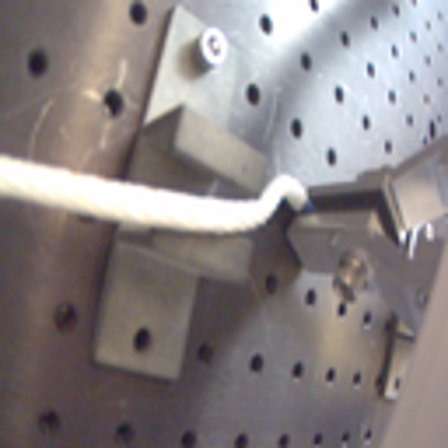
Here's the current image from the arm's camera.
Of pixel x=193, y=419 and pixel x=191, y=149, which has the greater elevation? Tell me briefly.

Of pixel x=193, y=419 and pixel x=191, y=149, pixel x=191, y=149 is higher.

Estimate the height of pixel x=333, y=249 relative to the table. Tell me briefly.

Relative to the table, the height of pixel x=333, y=249 is 3.0 centimetres.

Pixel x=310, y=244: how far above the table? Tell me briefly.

Measured up from the table, pixel x=310, y=244 is at 1.8 centimetres.

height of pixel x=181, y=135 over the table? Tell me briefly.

Relative to the table, the height of pixel x=181, y=135 is 2.8 centimetres.

